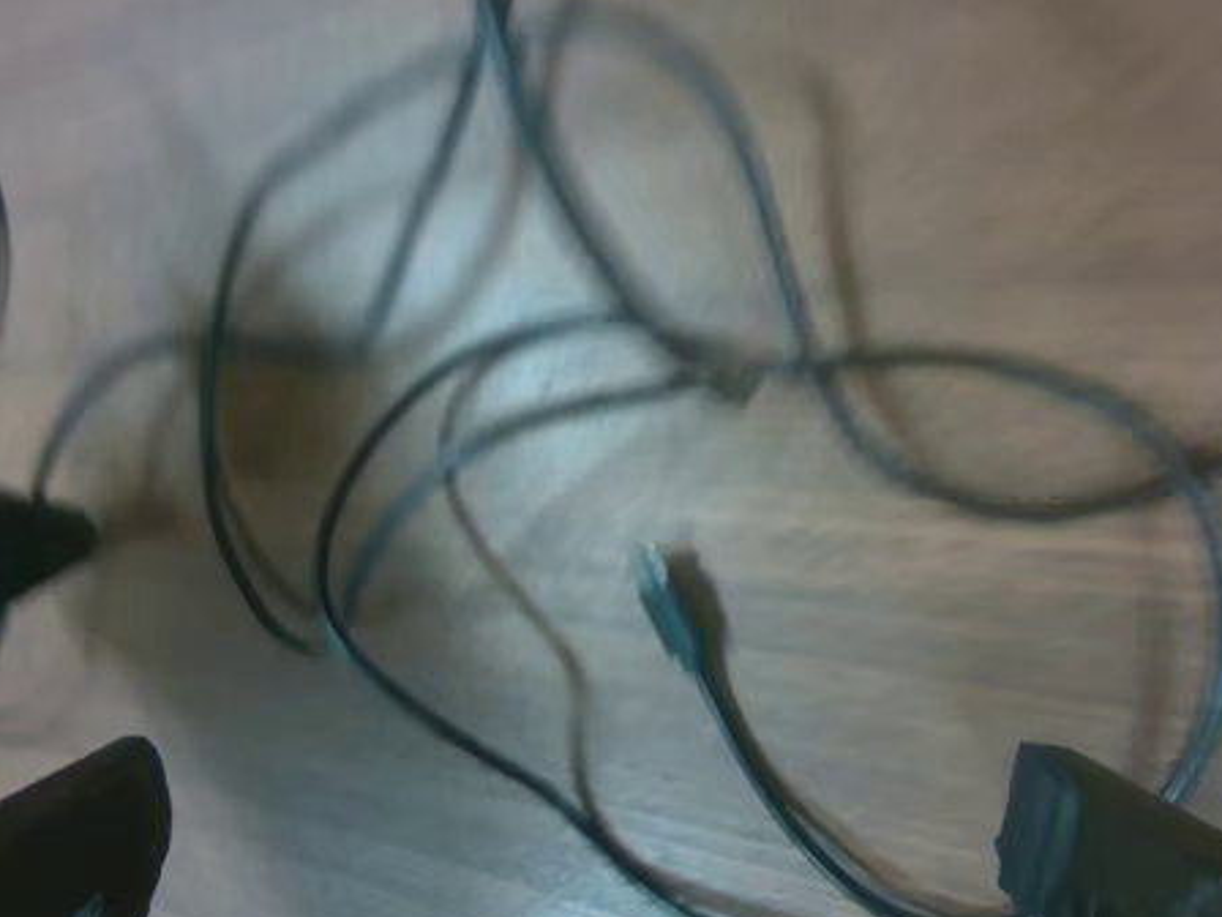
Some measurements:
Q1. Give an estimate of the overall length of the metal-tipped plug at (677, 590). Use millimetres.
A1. 25 mm

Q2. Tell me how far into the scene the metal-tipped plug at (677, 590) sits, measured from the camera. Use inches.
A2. 7.3 in

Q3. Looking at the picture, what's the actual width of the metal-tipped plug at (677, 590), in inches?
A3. 0.6 in

